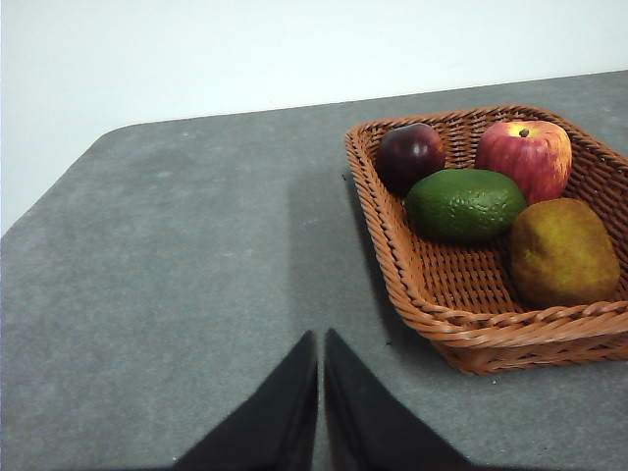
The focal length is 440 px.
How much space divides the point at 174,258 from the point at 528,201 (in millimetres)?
287

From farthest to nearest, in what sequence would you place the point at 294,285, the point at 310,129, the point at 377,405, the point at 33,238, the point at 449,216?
the point at 310,129, the point at 33,238, the point at 294,285, the point at 449,216, the point at 377,405

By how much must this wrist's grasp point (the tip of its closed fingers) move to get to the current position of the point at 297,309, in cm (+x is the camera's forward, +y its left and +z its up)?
(18.7, 1.7, -2.2)

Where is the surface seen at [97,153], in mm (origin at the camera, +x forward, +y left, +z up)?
(612, 306, 113)

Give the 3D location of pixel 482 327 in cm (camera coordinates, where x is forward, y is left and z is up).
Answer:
(20.3, -7.3, -4.1)

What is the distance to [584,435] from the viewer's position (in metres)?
0.217

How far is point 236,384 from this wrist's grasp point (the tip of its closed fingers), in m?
0.157

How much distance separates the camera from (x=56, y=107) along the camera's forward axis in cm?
67.1

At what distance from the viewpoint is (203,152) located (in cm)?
57.9

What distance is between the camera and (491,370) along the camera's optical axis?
0.239m

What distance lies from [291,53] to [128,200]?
1.108ft

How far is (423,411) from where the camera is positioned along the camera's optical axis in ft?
0.771

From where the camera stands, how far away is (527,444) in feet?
0.709

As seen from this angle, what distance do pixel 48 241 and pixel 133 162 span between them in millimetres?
183

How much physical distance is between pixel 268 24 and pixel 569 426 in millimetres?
605

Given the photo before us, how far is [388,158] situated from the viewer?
0.387 meters

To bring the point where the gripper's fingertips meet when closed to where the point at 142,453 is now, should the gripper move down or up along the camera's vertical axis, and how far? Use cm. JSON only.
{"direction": "down", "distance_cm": 8.2}

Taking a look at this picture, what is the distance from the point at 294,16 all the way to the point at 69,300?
0.489m

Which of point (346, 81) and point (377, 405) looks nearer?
point (377, 405)

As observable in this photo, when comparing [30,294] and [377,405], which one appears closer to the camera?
[377,405]

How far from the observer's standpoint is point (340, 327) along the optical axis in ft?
0.959

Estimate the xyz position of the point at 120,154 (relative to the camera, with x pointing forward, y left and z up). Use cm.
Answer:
(60.0, 27.0, 11.0)

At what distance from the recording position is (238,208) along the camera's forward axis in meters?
0.441

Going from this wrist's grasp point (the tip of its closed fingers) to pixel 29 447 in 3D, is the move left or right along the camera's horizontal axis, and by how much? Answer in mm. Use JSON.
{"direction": "left", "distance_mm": 156}

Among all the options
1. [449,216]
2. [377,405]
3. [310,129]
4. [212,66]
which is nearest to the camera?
[377,405]

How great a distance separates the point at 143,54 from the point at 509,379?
2.077 feet
